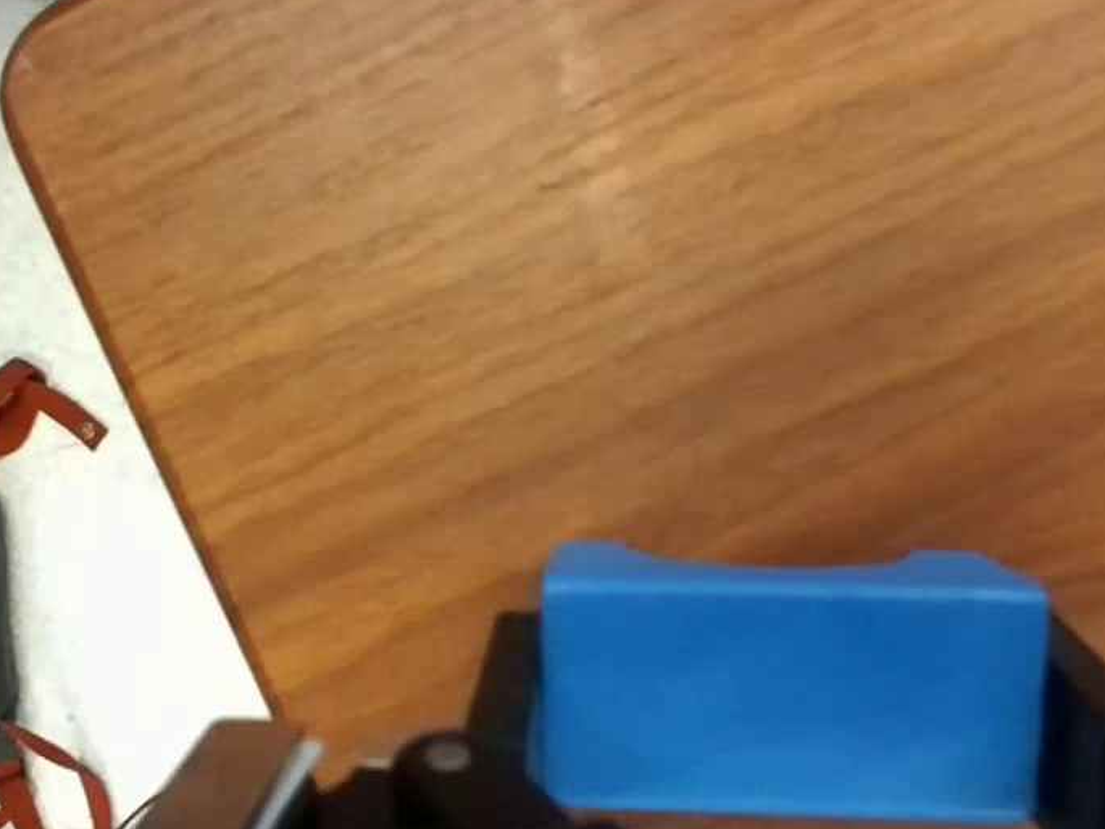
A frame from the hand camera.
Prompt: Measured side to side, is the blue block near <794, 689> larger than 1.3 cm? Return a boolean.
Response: true

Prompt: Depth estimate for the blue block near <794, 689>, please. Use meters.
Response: 0.146

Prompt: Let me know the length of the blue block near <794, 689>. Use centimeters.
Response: 6.2

